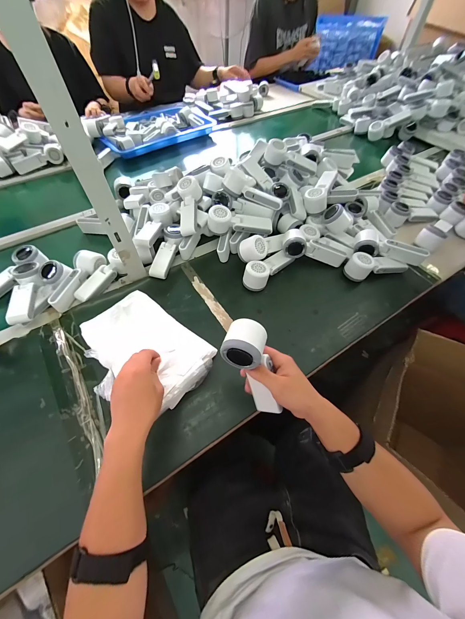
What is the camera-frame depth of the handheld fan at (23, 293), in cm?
57.1
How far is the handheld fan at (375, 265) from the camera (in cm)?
63.8
